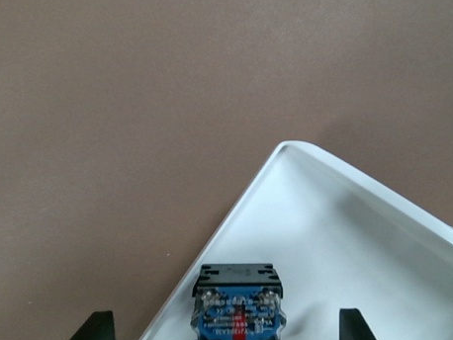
Query: Is the button at (x=236, y=321) less than 10 mm away from the gripper tips or not? Write 1 for yes and 0 for no.
Result: 0
